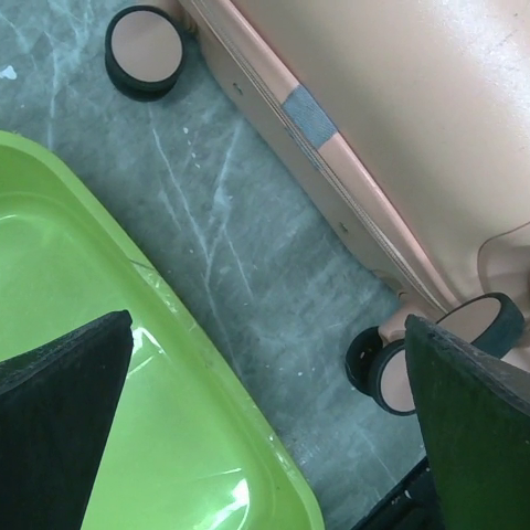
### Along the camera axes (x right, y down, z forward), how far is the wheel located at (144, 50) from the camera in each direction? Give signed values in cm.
[-9.6, -14.9, 32.3]

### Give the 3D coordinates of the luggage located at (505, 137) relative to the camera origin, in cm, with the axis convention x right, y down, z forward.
[8.3, -4.9, 17.9]

